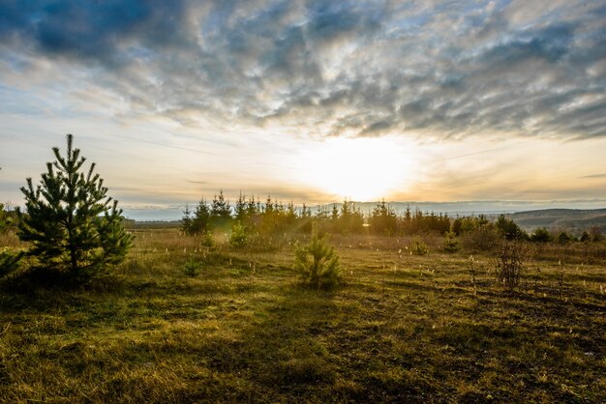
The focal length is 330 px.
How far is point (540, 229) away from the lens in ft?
106

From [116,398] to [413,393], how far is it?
4.48 metres

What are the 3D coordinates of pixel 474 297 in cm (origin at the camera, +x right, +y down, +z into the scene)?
(604, 335, 1167)

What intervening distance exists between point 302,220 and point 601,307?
173 ft

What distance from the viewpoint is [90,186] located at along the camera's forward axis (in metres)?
10.3

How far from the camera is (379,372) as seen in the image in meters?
5.86

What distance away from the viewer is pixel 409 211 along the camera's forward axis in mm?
57781

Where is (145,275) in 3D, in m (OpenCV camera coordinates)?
(-5.99, 2.82, 12.64)

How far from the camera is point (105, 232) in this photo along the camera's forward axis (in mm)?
10281

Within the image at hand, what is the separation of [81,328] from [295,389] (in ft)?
17.7

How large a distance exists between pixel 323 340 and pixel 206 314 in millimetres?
3473

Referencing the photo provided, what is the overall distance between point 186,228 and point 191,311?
32.3 m

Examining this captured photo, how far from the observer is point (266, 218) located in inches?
1994

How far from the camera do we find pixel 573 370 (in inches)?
245

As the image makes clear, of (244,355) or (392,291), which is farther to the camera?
(392,291)

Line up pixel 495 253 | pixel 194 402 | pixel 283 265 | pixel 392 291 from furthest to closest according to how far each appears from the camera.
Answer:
pixel 495 253, pixel 283 265, pixel 392 291, pixel 194 402

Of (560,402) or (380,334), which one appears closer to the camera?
(560,402)

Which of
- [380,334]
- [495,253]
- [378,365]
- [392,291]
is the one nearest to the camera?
[378,365]

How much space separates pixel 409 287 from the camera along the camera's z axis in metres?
13.2

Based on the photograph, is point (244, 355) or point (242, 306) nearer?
point (244, 355)

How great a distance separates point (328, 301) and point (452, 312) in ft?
12.2

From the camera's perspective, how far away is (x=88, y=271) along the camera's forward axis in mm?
10234

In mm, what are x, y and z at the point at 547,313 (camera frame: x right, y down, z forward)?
(7234, 3309, 9828)
